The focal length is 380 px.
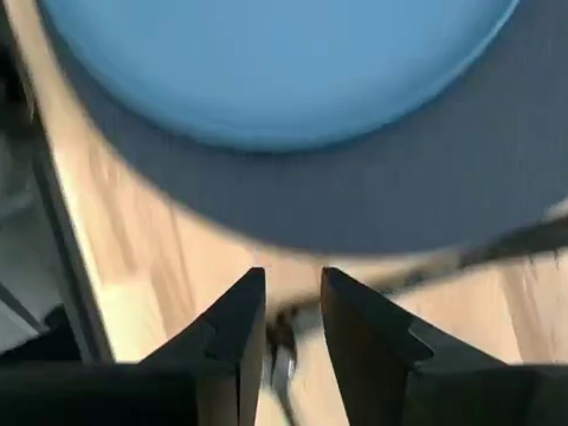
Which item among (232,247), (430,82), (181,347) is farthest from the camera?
(232,247)

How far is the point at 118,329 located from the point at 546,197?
25.2cm

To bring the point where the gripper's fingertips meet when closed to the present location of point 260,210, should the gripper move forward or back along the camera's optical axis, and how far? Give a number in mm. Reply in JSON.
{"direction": "forward", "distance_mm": 108}

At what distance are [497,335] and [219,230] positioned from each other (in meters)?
0.165

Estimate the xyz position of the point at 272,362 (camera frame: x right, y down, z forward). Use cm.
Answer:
(-0.7, 8.7, 22.2)

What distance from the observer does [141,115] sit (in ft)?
0.705

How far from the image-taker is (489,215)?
215mm

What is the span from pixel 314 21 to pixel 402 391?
200 millimetres

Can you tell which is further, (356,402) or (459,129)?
(459,129)

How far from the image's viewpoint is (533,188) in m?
0.214

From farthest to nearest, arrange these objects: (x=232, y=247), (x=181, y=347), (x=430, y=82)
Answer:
1. (x=232, y=247)
2. (x=430, y=82)
3. (x=181, y=347)

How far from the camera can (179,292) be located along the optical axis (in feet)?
0.730

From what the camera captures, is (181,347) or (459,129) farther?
(459,129)

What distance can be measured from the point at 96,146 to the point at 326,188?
0.138 metres

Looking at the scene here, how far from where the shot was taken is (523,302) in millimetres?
218

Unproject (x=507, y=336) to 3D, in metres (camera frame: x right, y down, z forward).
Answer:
(0.122, 0.068, 0.219)

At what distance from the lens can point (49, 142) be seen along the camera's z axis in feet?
0.725

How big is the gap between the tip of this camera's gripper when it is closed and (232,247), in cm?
11.6

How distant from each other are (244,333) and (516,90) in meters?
0.213

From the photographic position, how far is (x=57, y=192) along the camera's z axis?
22.3cm

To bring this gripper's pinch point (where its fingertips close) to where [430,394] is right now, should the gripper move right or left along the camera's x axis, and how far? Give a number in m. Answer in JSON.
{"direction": "right", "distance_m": 0.018}

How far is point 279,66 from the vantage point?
21.2cm

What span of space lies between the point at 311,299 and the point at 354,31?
0.150m

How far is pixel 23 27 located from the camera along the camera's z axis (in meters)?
0.219

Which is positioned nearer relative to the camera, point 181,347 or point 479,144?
point 181,347

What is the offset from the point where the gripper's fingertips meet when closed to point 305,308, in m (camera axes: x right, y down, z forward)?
(0.010, 0.035, 0.112)

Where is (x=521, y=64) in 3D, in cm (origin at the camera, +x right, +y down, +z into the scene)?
(12.4, -7.8, 21.1)
